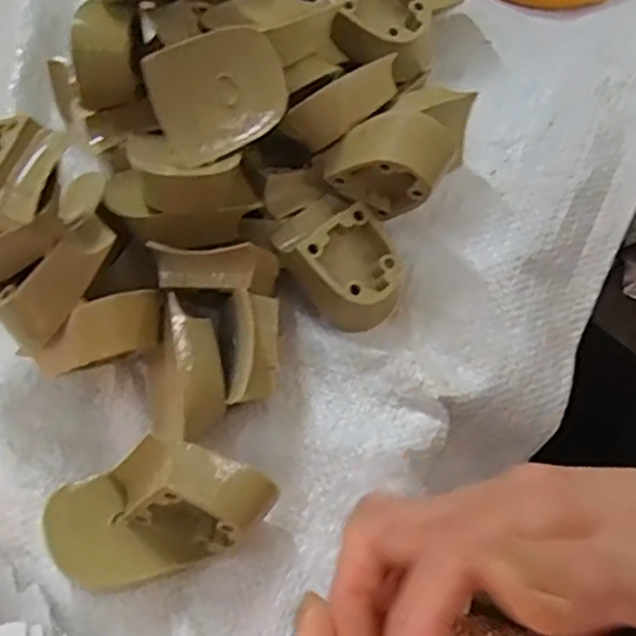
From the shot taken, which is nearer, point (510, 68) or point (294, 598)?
point (294, 598)

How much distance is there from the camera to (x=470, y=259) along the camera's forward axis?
31.6 centimetres

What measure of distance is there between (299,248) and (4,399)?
136 mm

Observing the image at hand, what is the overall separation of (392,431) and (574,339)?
4.44 inches

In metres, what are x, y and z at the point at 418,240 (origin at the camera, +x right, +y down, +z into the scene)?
(0.046, -0.035, 0.320)

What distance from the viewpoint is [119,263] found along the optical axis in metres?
0.29

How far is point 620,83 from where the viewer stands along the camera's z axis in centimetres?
36.5

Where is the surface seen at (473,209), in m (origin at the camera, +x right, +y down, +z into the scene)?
(0.072, -0.050, 0.326)

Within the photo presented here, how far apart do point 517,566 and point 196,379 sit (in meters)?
0.15

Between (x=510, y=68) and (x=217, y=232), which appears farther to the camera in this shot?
(x=510, y=68)

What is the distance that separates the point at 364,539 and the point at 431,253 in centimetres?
14.8

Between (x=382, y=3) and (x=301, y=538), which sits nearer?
(x=301, y=538)

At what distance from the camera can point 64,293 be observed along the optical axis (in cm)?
25.8

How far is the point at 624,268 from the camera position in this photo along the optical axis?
1.09 meters

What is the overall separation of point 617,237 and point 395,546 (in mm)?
219

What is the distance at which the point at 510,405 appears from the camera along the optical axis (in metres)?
0.30

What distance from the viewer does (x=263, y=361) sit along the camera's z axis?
263mm

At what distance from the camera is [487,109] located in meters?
0.35

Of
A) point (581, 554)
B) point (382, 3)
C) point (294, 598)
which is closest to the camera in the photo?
point (581, 554)

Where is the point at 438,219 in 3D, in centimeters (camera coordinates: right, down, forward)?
(5.5, -4.5, 32.3)

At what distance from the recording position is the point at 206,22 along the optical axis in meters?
0.28

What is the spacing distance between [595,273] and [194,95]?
0.687 feet

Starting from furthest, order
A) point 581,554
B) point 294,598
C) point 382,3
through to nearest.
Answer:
point 382,3, point 294,598, point 581,554
